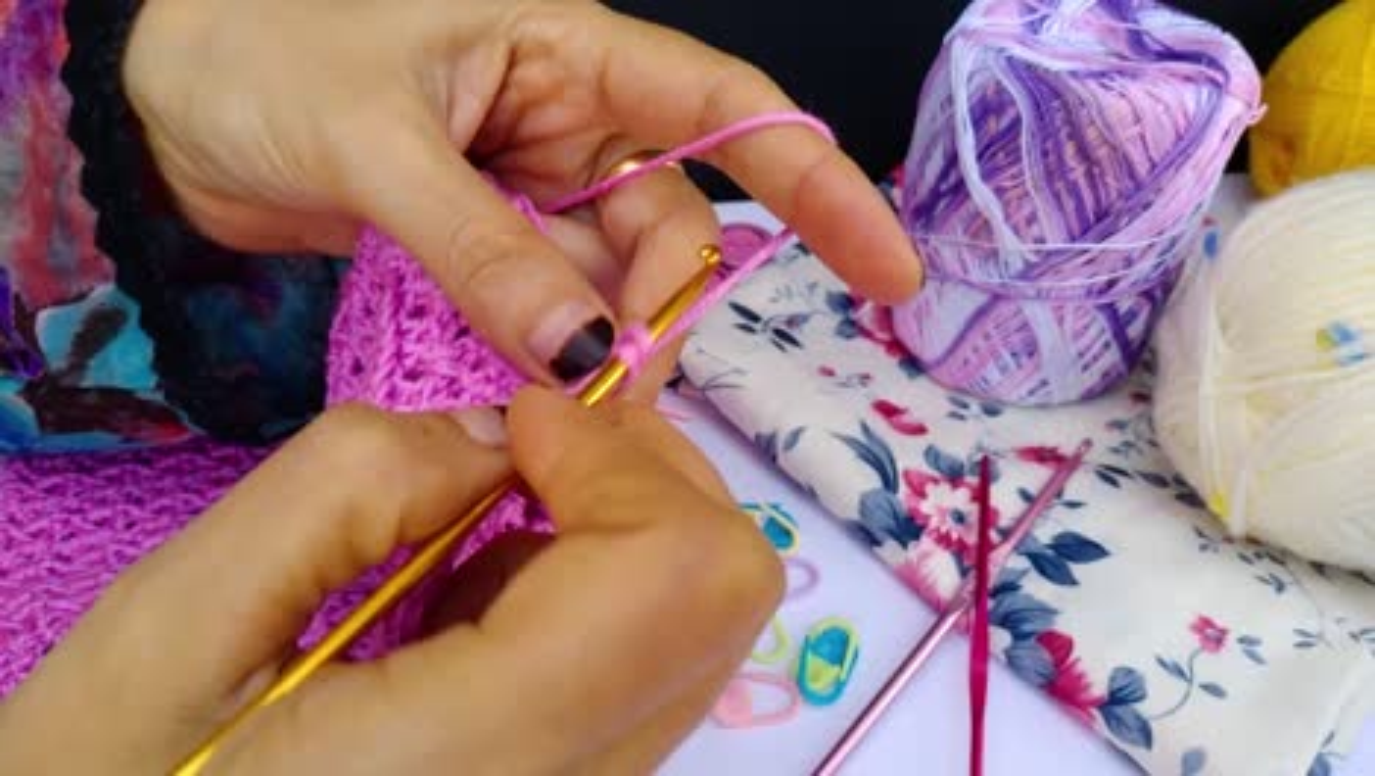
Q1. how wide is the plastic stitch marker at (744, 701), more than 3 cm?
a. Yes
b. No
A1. b

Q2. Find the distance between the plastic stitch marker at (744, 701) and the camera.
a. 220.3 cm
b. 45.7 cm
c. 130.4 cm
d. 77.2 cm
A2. b

